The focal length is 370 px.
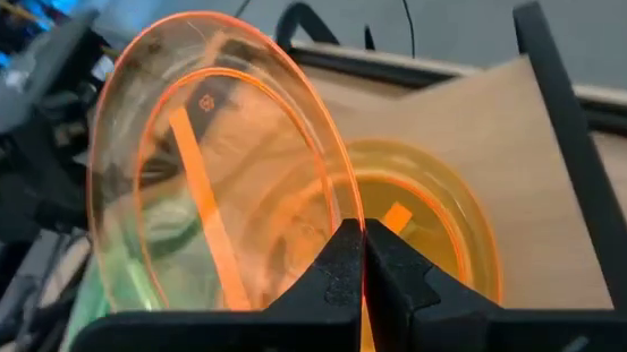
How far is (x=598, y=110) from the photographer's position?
28.1cm

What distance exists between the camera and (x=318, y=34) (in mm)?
590

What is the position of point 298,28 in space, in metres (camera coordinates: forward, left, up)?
(0.571, 0.023, 0.231)

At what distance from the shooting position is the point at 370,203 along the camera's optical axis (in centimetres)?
21.2

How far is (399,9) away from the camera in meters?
1.608

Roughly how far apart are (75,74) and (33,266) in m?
0.432

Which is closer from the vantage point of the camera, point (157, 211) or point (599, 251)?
point (599, 251)

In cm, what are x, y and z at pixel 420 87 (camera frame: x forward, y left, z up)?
(40.2, -11.9, 9.9)

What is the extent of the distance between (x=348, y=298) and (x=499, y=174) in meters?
0.147

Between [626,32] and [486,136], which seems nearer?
[486,136]

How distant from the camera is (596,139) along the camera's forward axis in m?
0.283

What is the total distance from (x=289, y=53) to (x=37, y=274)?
679mm

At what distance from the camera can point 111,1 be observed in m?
4.067

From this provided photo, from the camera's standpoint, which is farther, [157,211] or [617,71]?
[617,71]

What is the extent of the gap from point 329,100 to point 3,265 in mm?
777

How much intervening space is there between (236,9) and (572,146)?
8.641 ft

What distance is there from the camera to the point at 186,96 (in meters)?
0.166

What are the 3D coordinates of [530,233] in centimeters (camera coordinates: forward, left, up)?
(15.9, -9.7, -2.6)

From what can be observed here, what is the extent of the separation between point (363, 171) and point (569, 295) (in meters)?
0.117

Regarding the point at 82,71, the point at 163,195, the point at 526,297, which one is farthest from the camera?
the point at 82,71

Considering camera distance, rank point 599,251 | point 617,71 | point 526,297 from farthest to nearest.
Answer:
point 617,71
point 526,297
point 599,251

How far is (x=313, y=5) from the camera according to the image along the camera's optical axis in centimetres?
202.1

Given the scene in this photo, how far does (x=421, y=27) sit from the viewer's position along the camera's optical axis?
149.4 centimetres
